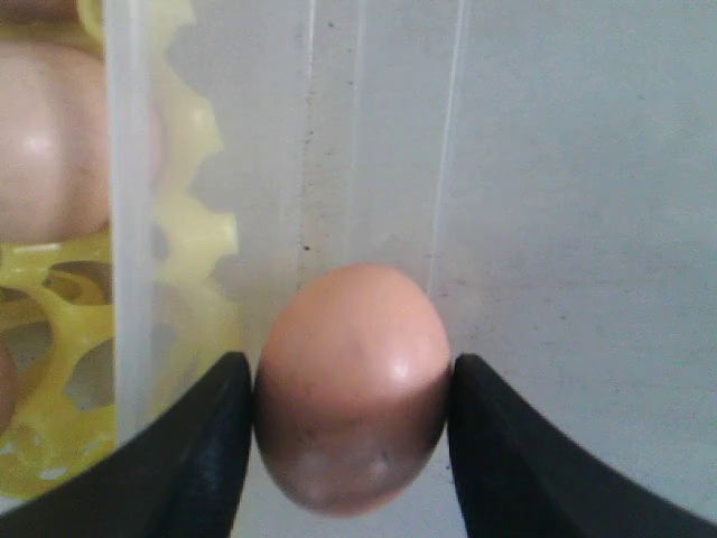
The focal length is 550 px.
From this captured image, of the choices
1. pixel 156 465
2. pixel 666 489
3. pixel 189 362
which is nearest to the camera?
pixel 156 465

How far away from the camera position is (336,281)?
0.112 metres

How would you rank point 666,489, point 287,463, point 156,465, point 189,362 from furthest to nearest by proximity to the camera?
point 189,362
point 666,489
point 287,463
point 156,465

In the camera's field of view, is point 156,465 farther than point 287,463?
No

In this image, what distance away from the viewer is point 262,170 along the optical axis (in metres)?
0.144

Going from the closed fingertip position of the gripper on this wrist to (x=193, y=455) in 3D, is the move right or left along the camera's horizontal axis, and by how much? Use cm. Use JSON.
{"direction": "left", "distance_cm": 2.3}

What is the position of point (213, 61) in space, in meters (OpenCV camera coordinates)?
(-0.035, -0.046, 0.138)

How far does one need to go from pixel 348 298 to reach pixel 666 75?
7.9cm

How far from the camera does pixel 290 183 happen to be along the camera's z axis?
14.4 cm

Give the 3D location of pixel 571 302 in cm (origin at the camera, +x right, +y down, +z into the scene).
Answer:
(5.0, 1.3, 12.8)

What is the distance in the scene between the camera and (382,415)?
98 mm

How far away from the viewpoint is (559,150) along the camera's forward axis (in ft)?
0.406

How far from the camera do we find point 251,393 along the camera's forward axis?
4.48 inches

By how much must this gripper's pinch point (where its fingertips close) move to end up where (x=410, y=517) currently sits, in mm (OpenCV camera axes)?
(15, 42, 31)

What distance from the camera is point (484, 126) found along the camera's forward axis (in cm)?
12.9

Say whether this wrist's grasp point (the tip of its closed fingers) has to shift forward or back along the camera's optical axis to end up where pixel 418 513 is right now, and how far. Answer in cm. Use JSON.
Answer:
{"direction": "forward", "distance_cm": 3.0}

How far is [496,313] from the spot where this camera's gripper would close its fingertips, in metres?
0.041

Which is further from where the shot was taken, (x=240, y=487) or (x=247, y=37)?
(x=247, y=37)

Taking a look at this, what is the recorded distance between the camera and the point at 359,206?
0.144m

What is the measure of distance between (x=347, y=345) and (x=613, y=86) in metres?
0.078

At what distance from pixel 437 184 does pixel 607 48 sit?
0.151ft

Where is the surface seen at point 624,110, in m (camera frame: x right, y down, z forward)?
(0.057, -0.028, 0.118)

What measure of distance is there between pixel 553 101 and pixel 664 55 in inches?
0.88

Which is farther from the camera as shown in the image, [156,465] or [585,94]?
[585,94]

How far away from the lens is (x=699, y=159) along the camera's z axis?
114 mm
